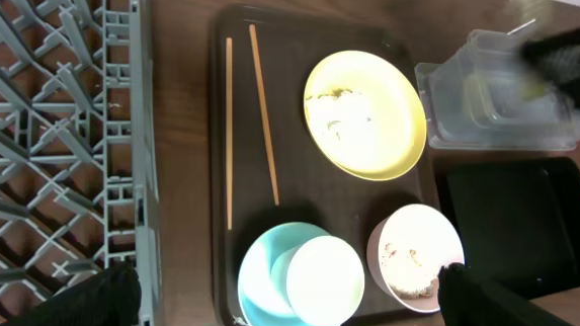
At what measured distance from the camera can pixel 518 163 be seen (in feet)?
1.678

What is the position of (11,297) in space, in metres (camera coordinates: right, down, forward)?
(-0.243, 0.117, 0.280)

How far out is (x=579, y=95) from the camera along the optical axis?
238mm

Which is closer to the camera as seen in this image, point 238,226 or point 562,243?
point 238,226

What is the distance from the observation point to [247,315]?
1.021 feet

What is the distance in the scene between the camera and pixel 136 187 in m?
0.248

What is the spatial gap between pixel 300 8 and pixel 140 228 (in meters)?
0.374

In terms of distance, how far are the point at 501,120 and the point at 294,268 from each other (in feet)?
1.100

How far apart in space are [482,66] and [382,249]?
10.43 inches

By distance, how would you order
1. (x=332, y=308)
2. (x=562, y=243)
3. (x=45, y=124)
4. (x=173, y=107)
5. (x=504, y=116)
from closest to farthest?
(x=332, y=308) → (x=45, y=124) → (x=173, y=107) → (x=504, y=116) → (x=562, y=243)

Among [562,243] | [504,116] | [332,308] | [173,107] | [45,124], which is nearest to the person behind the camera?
[332,308]

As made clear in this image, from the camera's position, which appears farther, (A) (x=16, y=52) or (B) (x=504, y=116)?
(B) (x=504, y=116)

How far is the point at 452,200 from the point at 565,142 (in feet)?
0.943

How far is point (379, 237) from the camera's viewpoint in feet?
1.240

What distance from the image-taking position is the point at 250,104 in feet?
1.322

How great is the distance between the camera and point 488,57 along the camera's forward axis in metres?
0.429

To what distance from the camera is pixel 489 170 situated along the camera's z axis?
0.497m

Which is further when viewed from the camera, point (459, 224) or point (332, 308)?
point (459, 224)

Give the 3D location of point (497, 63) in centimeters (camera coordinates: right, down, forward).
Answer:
(27.8, -13.4, 44.1)

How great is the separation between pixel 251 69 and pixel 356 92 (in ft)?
0.484

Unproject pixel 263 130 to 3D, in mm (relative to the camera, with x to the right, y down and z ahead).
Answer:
(-32, -40, 399)

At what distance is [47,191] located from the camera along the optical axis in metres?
0.301

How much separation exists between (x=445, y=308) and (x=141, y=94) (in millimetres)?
262
